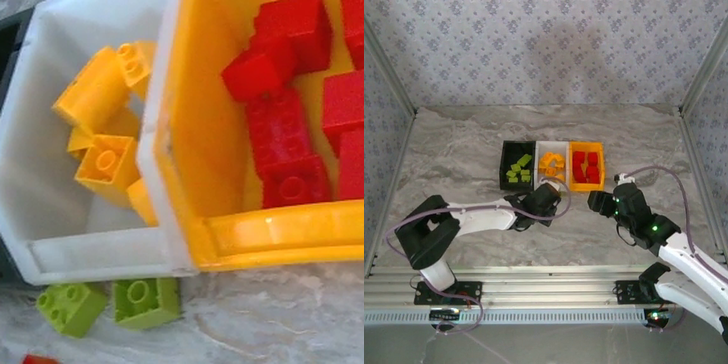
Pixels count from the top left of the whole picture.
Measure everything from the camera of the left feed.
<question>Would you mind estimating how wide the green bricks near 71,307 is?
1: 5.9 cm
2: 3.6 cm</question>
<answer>2</answer>
